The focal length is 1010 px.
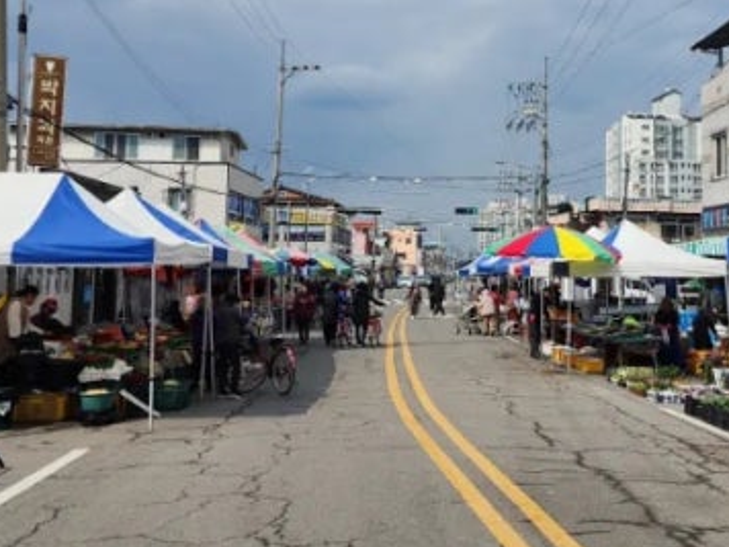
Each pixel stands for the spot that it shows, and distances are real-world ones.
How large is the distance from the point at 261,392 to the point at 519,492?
9.95m

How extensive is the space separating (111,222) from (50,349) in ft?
10.3

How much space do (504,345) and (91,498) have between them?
2268cm

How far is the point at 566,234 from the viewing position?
833 inches

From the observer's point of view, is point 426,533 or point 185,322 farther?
point 185,322

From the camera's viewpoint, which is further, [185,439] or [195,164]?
[195,164]

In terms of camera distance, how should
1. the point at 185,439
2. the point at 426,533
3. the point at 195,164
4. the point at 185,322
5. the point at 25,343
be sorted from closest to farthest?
1. the point at 426,533
2. the point at 185,439
3. the point at 25,343
4. the point at 185,322
5. the point at 195,164

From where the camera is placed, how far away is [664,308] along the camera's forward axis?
18752 mm

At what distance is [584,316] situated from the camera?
29.5 meters

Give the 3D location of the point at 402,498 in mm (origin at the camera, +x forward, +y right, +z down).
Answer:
(8552, 332, 1838)

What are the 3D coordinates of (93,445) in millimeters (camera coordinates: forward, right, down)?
(12314, -3066, 1937)

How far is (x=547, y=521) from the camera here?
7.71 meters

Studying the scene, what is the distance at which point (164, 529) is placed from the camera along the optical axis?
7.80 m

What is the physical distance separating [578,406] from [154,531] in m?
8.94

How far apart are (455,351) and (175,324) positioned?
8.09 m

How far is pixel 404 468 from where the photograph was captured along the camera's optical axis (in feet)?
32.8

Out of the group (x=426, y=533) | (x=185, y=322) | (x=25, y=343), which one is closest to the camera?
(x=426, y=533)

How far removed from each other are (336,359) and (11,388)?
38.7ft

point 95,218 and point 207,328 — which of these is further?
point 207,328

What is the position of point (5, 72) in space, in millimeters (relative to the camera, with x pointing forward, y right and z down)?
(16162, -5512, -3135)

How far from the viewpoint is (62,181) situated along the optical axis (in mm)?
14687

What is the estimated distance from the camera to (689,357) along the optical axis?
62.2 ft

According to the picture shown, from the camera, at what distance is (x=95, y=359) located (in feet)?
50.4
